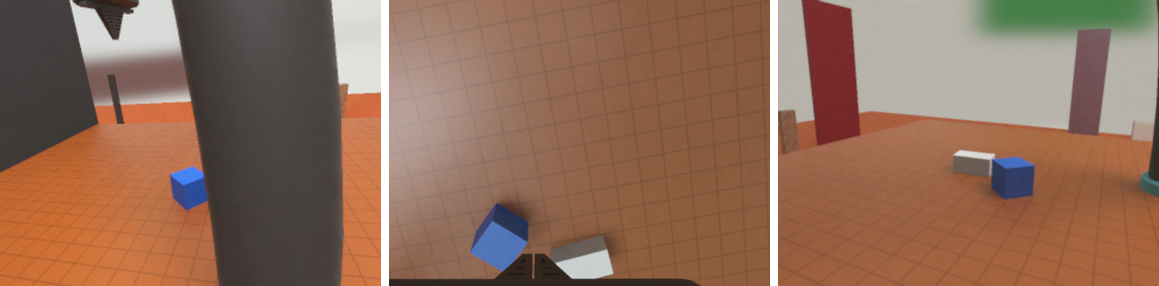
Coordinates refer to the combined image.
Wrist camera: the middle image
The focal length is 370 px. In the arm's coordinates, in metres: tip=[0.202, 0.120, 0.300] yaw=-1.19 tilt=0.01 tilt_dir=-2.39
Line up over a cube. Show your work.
Cube: pixel (501, 237)
Going straight down, the gripper lands at: (533, 123)
Offset right in the image ≈ -0.036 m
Offset up in the image ≈ -0.120 m
Image right, in the arm's axes = (cos(yaw), sin(yaw)) = (cos(-1.19), sin(-1.19)) = (0.372, -0.928)
Image up, in the arm's axes = (-sin(yaw), cos(yaw)) = (0.928, 0.372)
Move = offset right × image right + offset up × image up = -0.036 × (0.372, -0.928) + (-0.120) × (0.928, 0.372) = (-0.125, -0.011) m
Target = tip + move = (0.202, 0.120) + (-0.125, -0.011) = (0.077, 0.109) m
Length of the move = √((-0.125)² + (-0.011)²) = 0.125 m
Lined up to begin with (within 0.02 m)? 0.125 ≥ 0.02, so no
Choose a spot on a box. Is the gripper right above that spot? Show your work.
Box: pixel (584, 259)
Going straight down, the gripper lands at: (533, 123)
Offset right in the image ≈ 0.059 m
Offset up in the image ≈ -0.156 m
Image right, in the arm's axes = (cos(yaw), sin(yaw)) = (cos(-1.19), sin(-1.19)) = (0.372, -0.928)
Image up, in the arm's axes = (-sin(yaw), cos(yaw)) = (0.928, 0.372)
Move = offset right × image right + offset up × image up = 0.059 × (0.372, -0.928) + (-0.156) × (0.928, 0.372) = (-0.123, -0.113) m
Target = tip + move = (0.202, 0.120) + (-0.123, -0.113) = (0.079, 0.007) m
Length of the move = √((-0.123)² + (-0.113)²) = 0.167 m
Lined up (within 0.02 m)? 0.167 ≥ 0.02, so no
